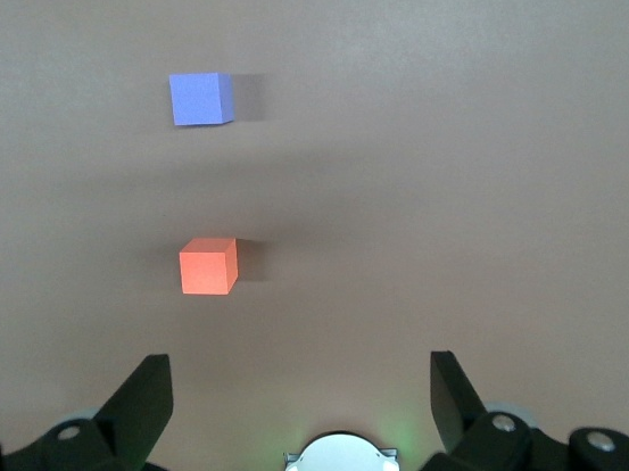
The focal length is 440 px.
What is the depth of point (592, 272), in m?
0.631
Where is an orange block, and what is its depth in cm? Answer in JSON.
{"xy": [208, 267], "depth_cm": 58.5}
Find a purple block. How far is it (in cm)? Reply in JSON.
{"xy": [200, 98], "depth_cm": 52.5}
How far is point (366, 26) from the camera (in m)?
0.556
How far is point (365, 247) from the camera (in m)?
0.635
